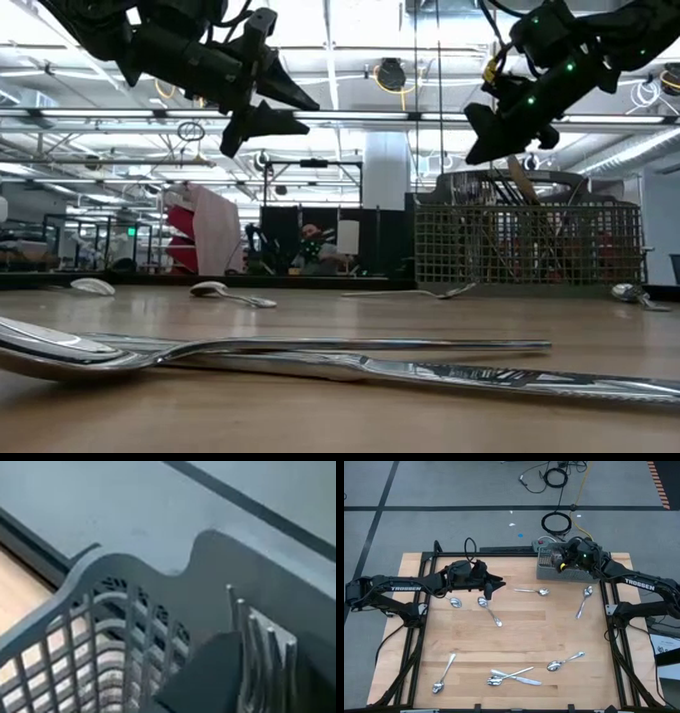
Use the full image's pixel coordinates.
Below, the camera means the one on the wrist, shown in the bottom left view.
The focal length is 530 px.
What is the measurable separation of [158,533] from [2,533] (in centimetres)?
132.0

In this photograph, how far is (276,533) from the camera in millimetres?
1770

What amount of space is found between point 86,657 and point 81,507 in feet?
5.259

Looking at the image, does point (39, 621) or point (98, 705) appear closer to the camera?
point (39, 621)

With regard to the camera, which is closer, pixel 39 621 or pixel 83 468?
pixel 39 621

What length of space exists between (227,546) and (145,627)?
0.057 m

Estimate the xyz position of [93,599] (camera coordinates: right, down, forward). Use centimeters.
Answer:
(-2.7, 0.5, 19.9)

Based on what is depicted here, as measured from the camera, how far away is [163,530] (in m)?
1.728

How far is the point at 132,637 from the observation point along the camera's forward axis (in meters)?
0.204

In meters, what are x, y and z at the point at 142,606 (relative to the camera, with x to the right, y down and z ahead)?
(-0.009, 0.007, 0.194)

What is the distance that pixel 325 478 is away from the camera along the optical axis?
2019mm

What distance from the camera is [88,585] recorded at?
0.195 metres

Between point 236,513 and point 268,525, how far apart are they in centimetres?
12.1

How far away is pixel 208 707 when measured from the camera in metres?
0.072

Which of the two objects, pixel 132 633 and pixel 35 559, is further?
pixel 35 559

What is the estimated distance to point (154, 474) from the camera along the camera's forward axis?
193.0cm

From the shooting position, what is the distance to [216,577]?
6.40 inches
